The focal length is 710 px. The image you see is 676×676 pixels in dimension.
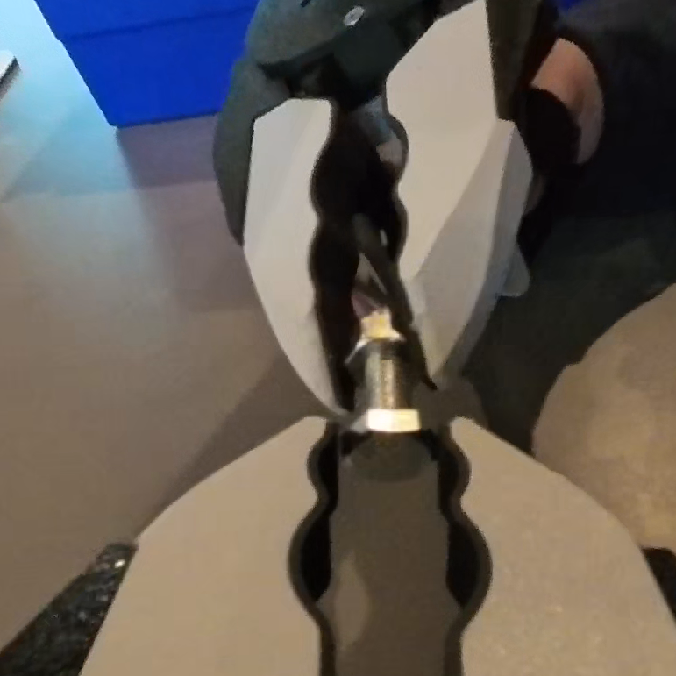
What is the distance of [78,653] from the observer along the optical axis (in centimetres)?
7.5

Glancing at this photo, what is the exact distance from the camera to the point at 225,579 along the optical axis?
0.086m

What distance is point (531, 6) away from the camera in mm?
168

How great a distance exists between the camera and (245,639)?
7.6cm

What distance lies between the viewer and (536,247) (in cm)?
28.7

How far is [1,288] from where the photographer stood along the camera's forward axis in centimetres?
35.1

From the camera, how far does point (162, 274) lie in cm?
33.1

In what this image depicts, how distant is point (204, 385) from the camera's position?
0.265 m
